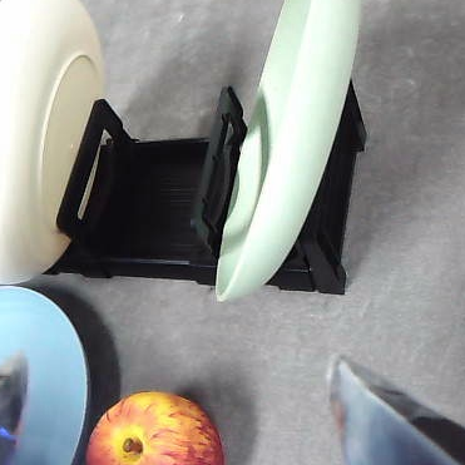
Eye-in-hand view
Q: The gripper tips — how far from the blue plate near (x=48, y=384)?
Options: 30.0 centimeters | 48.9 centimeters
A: 30.0 centimeters
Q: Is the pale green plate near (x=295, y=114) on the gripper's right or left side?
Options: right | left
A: right
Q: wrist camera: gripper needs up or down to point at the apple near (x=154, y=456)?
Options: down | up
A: down
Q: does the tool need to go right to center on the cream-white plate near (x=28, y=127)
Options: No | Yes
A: No
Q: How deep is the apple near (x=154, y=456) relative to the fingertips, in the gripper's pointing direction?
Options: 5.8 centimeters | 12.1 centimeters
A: 12.1 centimeters
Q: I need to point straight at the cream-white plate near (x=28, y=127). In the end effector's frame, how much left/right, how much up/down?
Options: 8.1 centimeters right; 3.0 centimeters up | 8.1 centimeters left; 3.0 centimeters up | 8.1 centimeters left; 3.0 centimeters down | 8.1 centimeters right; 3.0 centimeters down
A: 8.1 centimeters left; 3.0 centimeters up
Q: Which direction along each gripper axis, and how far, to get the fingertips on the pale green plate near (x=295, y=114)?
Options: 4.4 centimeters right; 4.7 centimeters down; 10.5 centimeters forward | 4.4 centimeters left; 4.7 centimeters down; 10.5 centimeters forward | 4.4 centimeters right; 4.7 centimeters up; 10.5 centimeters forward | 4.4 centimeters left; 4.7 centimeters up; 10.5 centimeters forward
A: 4.4 centimeters right; 4.7 centimeters up; 10.5 centimeters forward
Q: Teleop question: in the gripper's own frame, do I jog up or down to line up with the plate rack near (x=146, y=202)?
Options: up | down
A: down
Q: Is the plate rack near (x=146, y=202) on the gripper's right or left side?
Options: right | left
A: left
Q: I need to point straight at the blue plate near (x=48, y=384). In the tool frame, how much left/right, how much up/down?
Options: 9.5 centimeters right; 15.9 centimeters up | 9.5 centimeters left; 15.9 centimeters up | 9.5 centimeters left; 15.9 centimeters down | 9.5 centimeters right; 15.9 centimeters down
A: 9.5 centimeters left; 15.9 centimeters down
